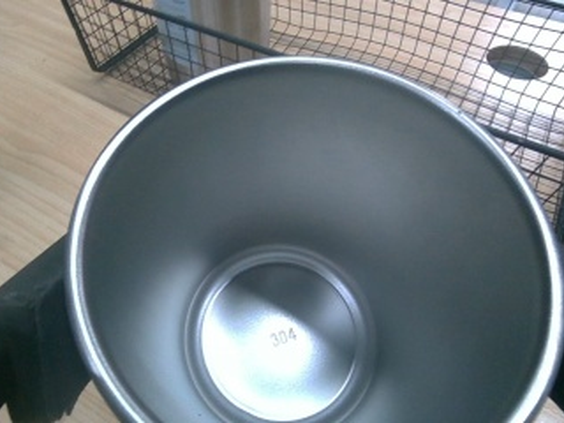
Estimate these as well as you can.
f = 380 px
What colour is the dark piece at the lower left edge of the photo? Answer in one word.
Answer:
Black
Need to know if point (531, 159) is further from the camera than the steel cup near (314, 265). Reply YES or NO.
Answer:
YES
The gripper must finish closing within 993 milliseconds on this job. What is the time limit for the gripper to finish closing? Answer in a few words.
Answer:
993 milliseconds
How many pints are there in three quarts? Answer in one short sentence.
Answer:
There are six pints in three quarts.
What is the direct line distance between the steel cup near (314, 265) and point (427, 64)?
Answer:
Approx. 29.0 cm
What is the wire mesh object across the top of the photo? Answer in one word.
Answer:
Basket
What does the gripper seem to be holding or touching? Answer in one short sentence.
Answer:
It seems to be holding a round metal cup.
